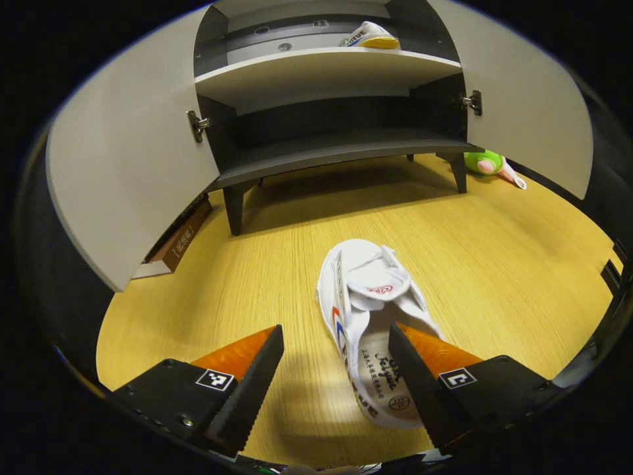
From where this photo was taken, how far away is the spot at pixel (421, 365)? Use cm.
roughly 8 centimeters
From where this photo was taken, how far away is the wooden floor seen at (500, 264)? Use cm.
roughly 20 centimeters
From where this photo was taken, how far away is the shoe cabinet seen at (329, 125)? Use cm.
roughly 50 centimeters
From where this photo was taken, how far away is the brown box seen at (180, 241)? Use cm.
roughly 36 centimeters
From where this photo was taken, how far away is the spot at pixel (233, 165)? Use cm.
roughly 34 centimeters
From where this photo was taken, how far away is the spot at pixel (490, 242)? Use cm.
roughly 23 centimeters
